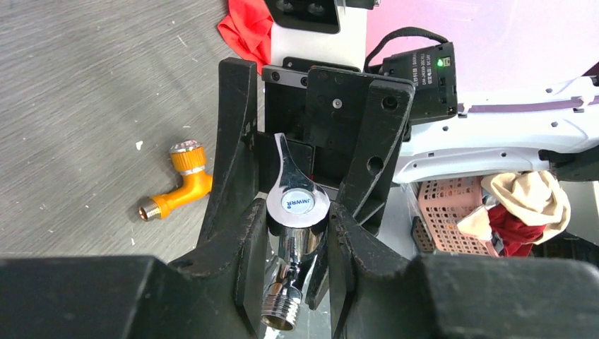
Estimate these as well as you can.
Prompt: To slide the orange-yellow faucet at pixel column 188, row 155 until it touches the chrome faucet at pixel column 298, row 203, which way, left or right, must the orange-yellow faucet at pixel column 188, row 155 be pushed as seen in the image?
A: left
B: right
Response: B

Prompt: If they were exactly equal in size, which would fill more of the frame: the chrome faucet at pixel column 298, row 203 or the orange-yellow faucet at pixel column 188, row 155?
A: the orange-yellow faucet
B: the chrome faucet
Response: B

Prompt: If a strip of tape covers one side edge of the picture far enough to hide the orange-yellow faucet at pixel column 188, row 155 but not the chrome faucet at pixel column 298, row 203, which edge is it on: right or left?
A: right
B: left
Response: B

